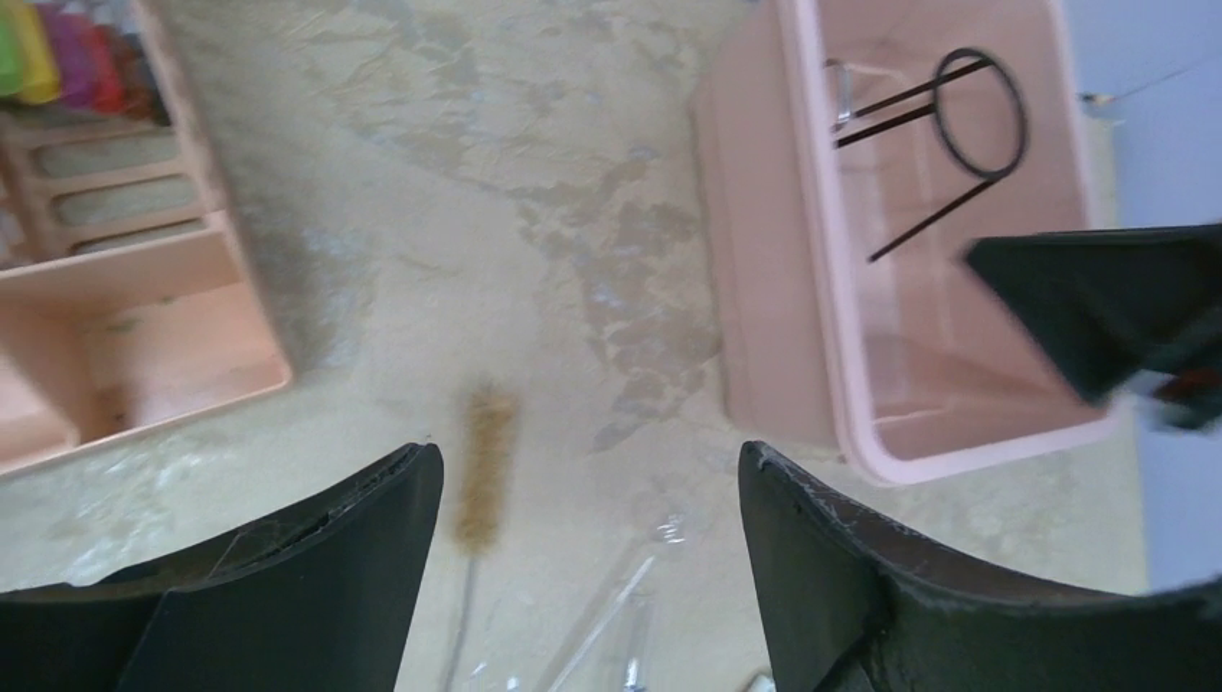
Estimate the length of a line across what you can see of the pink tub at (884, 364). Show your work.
Actual span ≈ 22.7 cm
Opposite edges: (713, 256), (1091, 213)
Apparent span = √((1091 - 713)² + (256 - 213)²) = 380 px
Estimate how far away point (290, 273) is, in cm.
32.7
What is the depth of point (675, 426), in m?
0.408
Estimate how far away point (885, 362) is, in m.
0.481
